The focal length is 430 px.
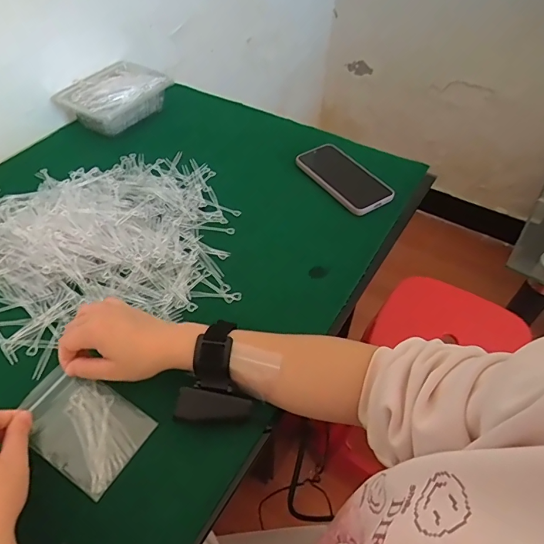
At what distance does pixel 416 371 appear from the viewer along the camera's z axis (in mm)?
366

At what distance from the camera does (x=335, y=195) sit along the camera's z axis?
2.122ft

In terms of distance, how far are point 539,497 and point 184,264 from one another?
0.42 m

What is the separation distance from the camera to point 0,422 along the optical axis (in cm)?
37.3

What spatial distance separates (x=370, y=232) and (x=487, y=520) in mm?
435

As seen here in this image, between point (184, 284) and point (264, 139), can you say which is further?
point (264, 139)

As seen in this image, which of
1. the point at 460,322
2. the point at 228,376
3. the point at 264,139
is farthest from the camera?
the point at 460,322

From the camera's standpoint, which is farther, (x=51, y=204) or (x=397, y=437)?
(x=51, y=204)

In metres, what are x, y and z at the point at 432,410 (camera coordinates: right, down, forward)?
(0.122, 0.106, 0.337)

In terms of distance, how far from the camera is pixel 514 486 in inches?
9.49

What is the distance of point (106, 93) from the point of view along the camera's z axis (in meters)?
0.72

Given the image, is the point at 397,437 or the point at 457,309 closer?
the point at 397,437

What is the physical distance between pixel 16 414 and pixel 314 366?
0.28 m

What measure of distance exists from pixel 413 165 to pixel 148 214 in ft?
1.39

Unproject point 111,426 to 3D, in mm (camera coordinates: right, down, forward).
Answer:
(-156, 149, 418)

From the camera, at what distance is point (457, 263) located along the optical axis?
1585 millimetres

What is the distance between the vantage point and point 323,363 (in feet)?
1.39

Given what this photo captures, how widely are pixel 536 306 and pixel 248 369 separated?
99.2 cm

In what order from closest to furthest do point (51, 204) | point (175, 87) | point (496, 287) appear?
point (51, 204), point (175, 87), point (496, 287)

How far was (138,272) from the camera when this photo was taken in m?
0.53

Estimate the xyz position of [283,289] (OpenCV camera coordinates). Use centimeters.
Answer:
(1.4, 2.2, 54.4)

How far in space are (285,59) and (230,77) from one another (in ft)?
0.62

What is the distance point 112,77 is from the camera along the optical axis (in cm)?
76.2
